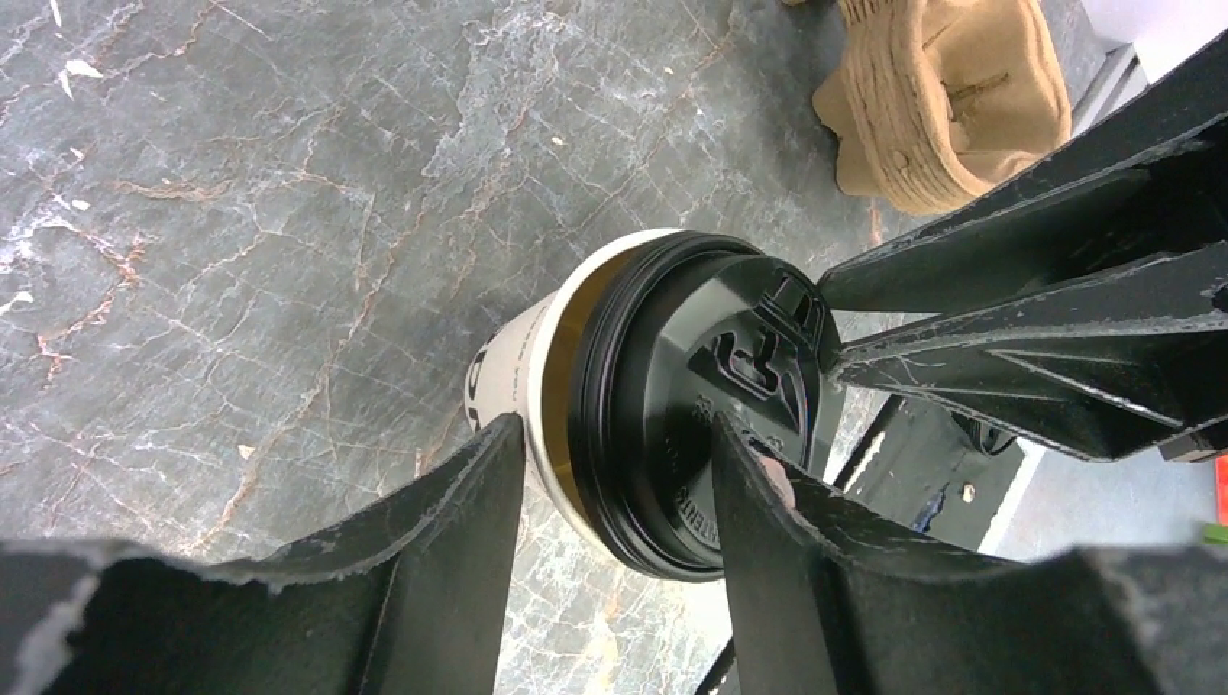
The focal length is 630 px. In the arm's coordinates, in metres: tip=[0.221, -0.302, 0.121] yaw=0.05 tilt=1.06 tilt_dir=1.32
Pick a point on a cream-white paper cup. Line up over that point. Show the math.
Cream-white paper cup: pixel (517, 380)
Going straight down, the gripper lands at: (615, 427)
Offset right in the picture ≈ -0.019 m
Offset up in the picture ≈ 0.012 m
Picture right, in the arm's axes = (cos(yaw), sin(yaw)) = (cos(0.05), sin(0.05)) = (0.999, 0.050)
Picture up, in the arm's axes = (-sin(yaw), cos(yaw)) = (-0.050, 0.999)
Move = offset right * picture right + offset up * picture up = -0.019 * (0.999, 0.050) + 0.012 * (-0.050, 0.999) = (-0.020, 0.011) m
Goal = tip + move = (0.221, -0.302) + (-0.020, 0.011) = (0.201, -0.291) m
Length of the move = sqrt((-0.020)^2 + 0.011^2) = 0.023 m
Lined up already (within 0.02 m)? 0.023 >= 0.02, so no
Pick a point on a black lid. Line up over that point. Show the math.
Black lid: pixel (710, 333)
Going straight down, the gripper lands at: (615, 427)
Offset right in the picture ≈ 0.016 m
Offset up in the picture ≈ 0.021 m
Picture right, in the arm's axes = (cos(yaw), sin(yaw)) = (cos(0.05), sin(0.05)) = (0.999, 0.050)
Picture up, in the arm's axes = (-sin(yaw), cos(yaw)) = (-0.050, 0.999)
Move = offset right * picture right + offset up * picture up = 0.016 * (0.999, 0.050) + 0.021 * (-0.050, 0.999) = (0.015, 0.022) m
Goal = tip + move = (0.221, -0.302) + (0.015, 0.022) = (0.236, -0.280) m
Length of the move = sqrt(0.015^2 + 0.022^2) = 0.027 m
Lined up already (within 0.02 m)? 0.027 >= 0.02, so no
